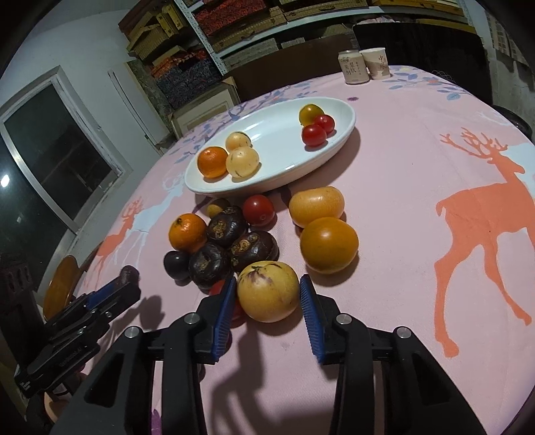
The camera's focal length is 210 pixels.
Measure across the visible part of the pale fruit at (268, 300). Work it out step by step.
Actual size ≈ 3.6 cm
Opposite edges: (268, 260), (268, 322)
Size in pixels = 322 - 260 = 62 px
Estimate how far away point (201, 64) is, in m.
1.130
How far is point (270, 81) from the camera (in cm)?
111.1
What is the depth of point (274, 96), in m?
0.531
